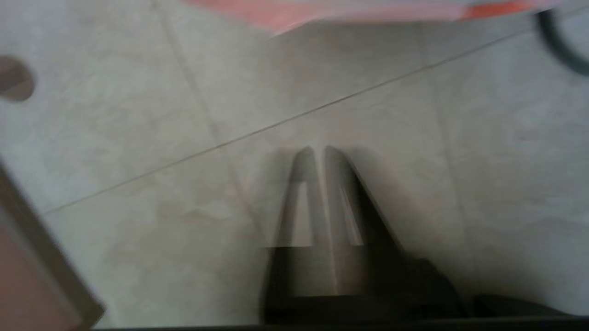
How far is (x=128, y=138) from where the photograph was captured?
424 mm

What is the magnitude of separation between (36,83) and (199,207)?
0.272 metres

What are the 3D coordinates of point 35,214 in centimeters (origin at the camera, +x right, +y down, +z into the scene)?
(-39.7, 7.0, 45.7)

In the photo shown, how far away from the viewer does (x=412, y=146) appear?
43.3 centimetres

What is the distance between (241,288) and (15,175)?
37.6 cm

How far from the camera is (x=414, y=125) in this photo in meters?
0.424

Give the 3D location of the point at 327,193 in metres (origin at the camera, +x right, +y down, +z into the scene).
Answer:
(0.049, 0.038, 0.451)

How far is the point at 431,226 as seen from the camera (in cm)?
46.7

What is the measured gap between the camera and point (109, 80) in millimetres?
401

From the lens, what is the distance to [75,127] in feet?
1.373

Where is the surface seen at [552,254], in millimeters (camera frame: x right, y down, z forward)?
(418, 140, 483)

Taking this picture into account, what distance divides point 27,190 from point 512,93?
0.716m

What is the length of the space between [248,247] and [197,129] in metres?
0.199

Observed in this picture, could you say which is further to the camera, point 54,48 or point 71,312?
point 71,312

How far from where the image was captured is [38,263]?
0.449 metres

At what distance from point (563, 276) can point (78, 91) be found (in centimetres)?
79.6

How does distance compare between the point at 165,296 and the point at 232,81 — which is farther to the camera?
the point at 165,296

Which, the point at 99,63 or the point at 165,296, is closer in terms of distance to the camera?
the point at 99,63

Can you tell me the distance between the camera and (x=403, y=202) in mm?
456

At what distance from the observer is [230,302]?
50.3 cm

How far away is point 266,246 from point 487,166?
356 mm
